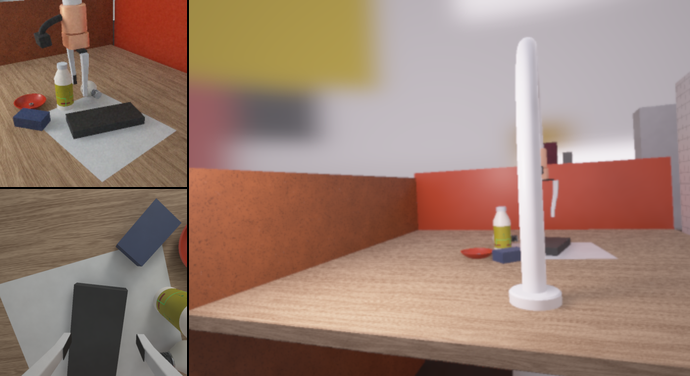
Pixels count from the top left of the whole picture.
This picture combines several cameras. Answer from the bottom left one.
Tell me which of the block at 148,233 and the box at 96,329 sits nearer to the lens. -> the block
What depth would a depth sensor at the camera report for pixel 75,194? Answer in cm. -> 21.6 centimeters
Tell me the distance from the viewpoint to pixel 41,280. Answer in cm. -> 24.3 centimeters
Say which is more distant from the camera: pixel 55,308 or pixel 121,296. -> pixel 55,308
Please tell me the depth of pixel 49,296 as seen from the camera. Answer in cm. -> 24.6 centimeters
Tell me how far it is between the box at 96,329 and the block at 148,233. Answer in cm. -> 17.7 centimeters
